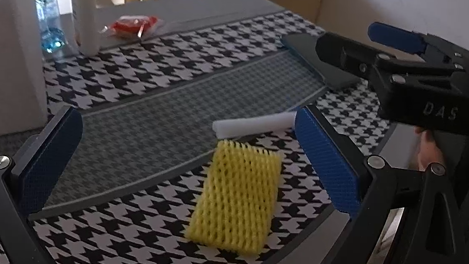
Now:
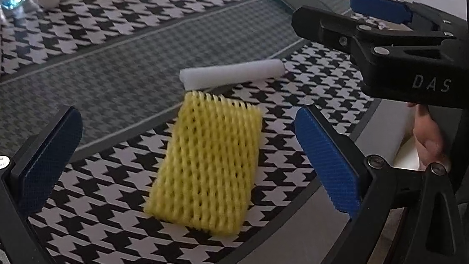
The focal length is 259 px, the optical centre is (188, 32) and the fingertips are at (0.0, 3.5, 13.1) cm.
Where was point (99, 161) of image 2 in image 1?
[145, 196]
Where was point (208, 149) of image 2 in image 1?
[237, 188]
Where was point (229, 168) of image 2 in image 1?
[254, 202]
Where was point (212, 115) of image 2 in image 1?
[241, 160]
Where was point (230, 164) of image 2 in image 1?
[255, 199]
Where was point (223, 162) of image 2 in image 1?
[249, 197]
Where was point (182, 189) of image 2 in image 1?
[217, 218]
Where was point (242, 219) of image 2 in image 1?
[263, 242]
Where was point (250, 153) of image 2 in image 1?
[270, 190]
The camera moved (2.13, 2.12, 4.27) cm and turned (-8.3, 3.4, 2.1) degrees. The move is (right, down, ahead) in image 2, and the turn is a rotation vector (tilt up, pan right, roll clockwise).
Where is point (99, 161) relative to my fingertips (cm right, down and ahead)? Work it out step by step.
Same point in image 1: (145, 196)
Lens distortion: too large to triangulate
Depth by eye ≈ 16.9 cm
Right of the camera ≈ -6.7 cm
Down from the camera ≈ 9.7 cm
From the fingertips = (right, down, depth) - fingertips = (-6.7, 9.7, 16.9) - (0.0, 3.5, 13.1) = (-6.7, 6.2, 3.8) cm
Between the fingers? no
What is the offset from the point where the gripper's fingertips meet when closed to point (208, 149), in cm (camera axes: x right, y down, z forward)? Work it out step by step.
Same point in image 1: (237, 188)
Lens distortion: too large to triangulate
Depth by eye ≈ 17.3 cm
Right of the camera ≈ 1.5 cm
Down from the camera ≈ 8.5 cm
From the fingertips = (right, down, depth) - fingertips = (1.5, 8.5, 17.3) - (0.0, 3.5, 13.1) = (1.5, 5.0, 4.2) cm
Between the fingers? no
